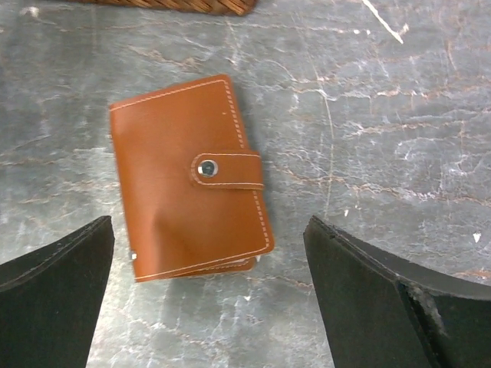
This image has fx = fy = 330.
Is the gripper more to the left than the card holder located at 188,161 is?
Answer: no
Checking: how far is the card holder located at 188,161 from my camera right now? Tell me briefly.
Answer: Close to 0.184 metres.
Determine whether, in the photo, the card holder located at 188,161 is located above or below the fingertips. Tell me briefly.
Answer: In the photo, the card holder located at 188,161 is above the fingertips.
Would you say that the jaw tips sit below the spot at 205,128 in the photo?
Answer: Yes.
